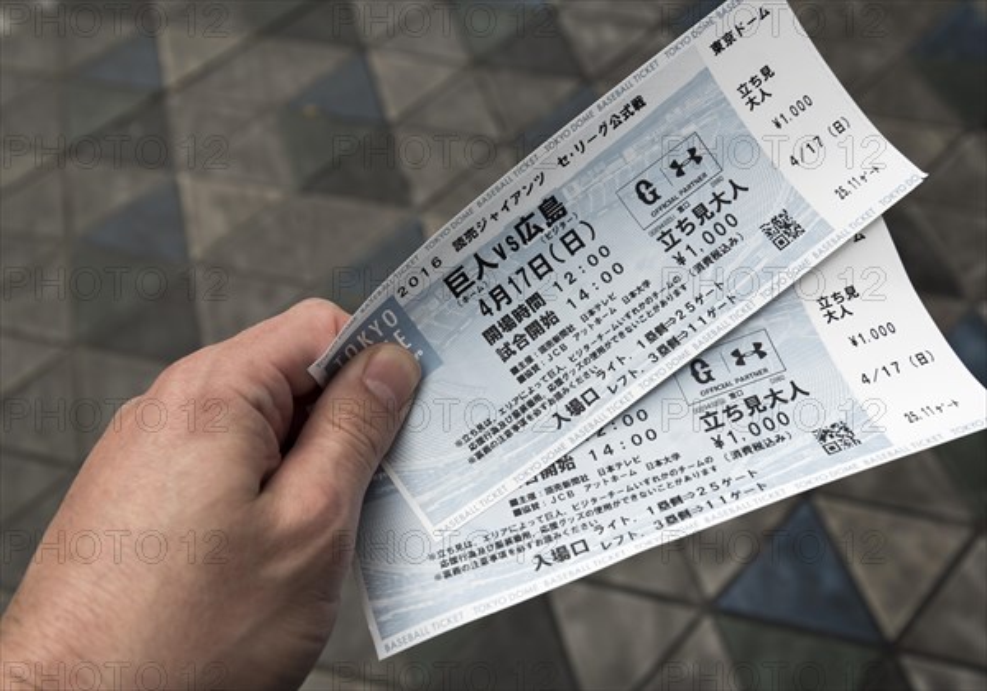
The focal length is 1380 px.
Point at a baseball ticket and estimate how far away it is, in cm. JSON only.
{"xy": [693, 448], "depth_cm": 37.6}
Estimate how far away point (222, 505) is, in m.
0.347
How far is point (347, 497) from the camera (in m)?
0.361
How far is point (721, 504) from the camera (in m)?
0.373
